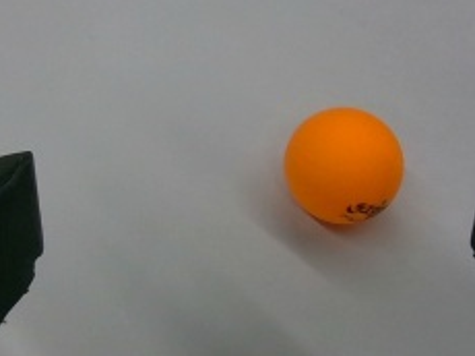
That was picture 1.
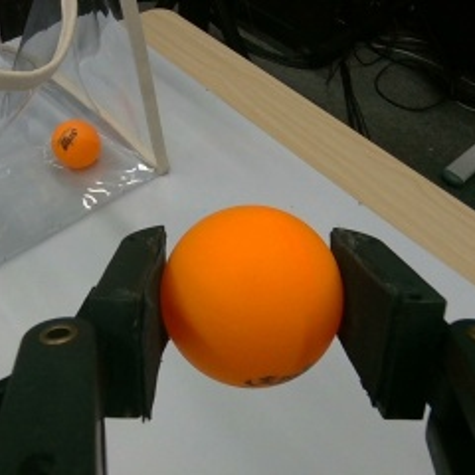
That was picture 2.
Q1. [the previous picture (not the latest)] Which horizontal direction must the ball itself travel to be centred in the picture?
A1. Left

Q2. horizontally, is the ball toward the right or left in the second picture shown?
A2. Left

